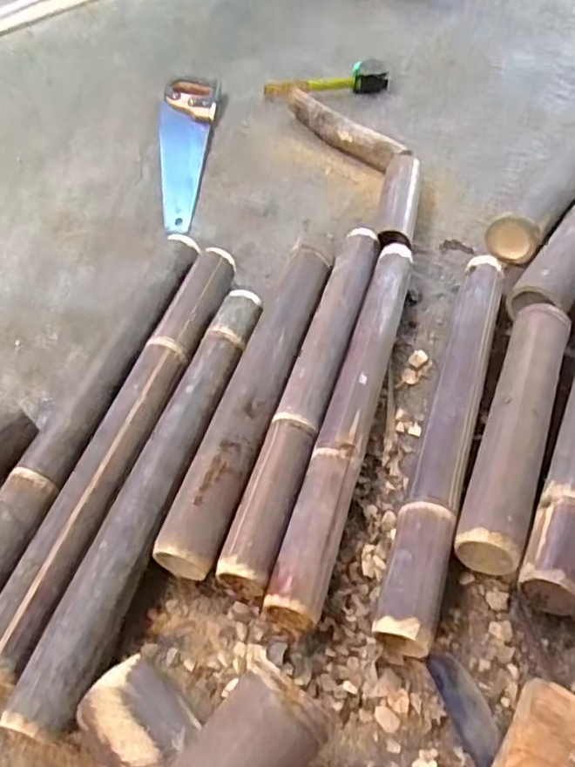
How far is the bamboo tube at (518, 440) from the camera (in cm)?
70.3
